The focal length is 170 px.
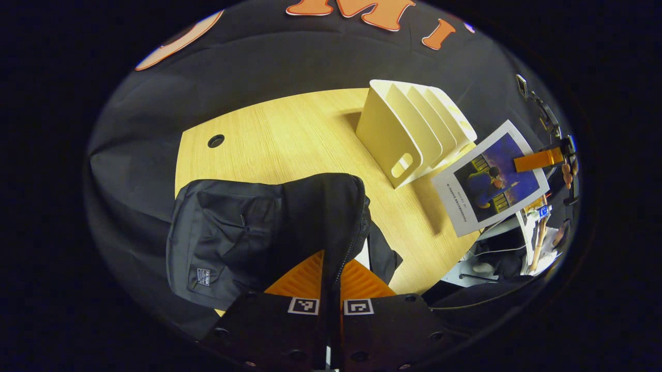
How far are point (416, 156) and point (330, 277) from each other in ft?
0.932

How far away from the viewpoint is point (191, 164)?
346 millimetres

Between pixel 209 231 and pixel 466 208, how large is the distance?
52.3cm

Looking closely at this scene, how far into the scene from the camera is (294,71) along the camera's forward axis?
372 millimetres

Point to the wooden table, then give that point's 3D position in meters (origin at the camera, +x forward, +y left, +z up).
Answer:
[289,129], at (0.428, 0.114, 0.192)

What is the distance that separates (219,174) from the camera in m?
0.346

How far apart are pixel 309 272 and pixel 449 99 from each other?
0.683 metres

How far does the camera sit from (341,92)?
53.2 centimetres

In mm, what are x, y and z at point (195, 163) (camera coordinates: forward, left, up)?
(350, 383, 86)

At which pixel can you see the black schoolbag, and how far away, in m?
[232,232], 0.263 m

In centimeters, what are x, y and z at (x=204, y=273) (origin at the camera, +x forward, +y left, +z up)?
(20.4, 23.8, -18.0)

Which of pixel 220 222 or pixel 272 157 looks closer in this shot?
pixel 220 222

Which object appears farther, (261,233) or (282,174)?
(282,174)

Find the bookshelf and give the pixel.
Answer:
(408, 129)

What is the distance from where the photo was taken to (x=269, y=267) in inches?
9.87

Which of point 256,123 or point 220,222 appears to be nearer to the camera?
point 220,222

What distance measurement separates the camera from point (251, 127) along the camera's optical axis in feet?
1.372

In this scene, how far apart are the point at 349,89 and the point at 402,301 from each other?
2.334 feet

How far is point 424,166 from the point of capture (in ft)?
1.211

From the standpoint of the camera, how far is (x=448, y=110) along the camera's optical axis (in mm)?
369
